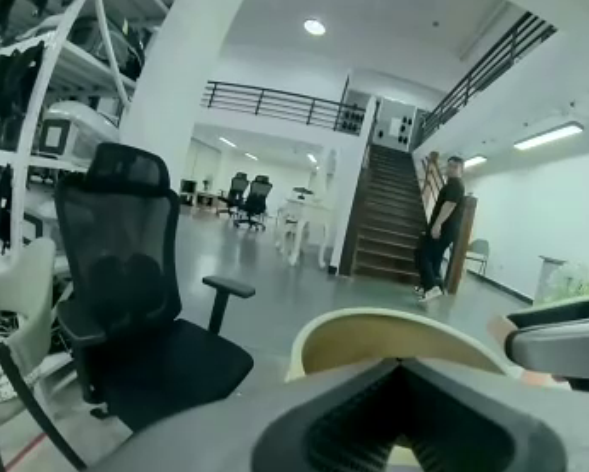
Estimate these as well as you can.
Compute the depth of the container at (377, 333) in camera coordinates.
Estimated at 24.8 cm.
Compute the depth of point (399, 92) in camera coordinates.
Estimated at 522.6 cm.
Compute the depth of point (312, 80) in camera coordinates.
Estimated at 564.3 cm.
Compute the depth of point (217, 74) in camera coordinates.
Estimated at 583.1 cm.
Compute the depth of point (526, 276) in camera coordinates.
Estimated at 233.9 cm.
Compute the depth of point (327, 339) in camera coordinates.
Estimated at 22.5 cm.
